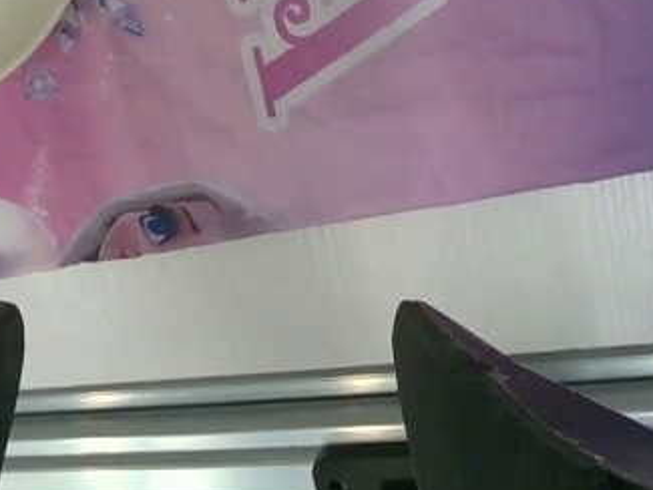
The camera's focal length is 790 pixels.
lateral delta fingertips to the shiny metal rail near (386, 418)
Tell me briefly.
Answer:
About 75mm to the right.
